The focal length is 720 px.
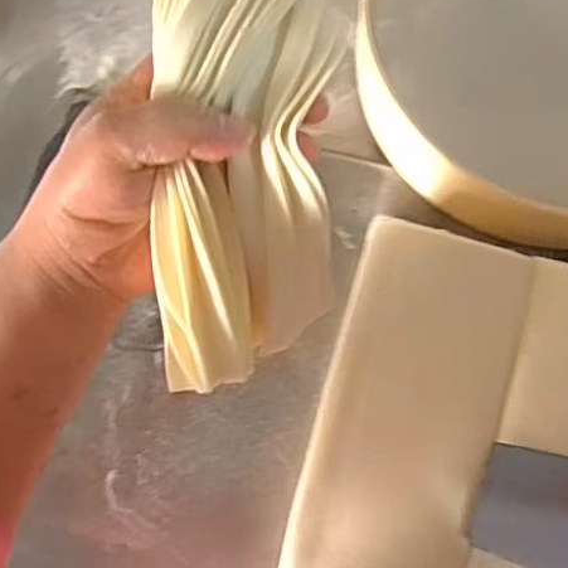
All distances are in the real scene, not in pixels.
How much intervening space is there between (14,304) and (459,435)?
25.6 centimetres

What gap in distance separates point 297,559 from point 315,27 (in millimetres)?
291

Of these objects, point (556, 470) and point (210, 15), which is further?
point (556, 470)

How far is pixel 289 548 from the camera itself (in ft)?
1.385

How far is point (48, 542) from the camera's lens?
499mm

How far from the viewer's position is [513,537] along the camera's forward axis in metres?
0.413

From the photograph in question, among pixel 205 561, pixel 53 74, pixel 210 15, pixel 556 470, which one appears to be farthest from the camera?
pixel 53 74

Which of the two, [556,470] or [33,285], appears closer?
[33,285]

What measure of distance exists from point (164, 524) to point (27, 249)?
272 mm

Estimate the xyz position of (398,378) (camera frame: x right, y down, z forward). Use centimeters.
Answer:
(6.7, 5.4, 41.9)

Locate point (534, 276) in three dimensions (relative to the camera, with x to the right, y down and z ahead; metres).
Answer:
(0.150, -0.005, 0.428)

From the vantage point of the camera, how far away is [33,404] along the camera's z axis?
30.3cm

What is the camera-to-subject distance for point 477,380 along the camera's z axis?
0.419 meters

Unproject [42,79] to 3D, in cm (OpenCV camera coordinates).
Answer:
(-19.0, -16.1, 55.7)

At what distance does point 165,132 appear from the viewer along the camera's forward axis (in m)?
0.265

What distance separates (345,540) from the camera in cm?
41.5

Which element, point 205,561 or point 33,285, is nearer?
point 33,285

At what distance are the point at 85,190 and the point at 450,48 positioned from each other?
395 mm

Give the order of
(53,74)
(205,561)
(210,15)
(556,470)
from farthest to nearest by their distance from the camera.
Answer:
(53,74) > (205,561) > (556,470) > (210,15)

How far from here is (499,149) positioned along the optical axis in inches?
23.49

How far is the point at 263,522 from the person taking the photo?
493mm

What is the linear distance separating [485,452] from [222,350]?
197 millimetres

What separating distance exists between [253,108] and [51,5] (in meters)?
0.361
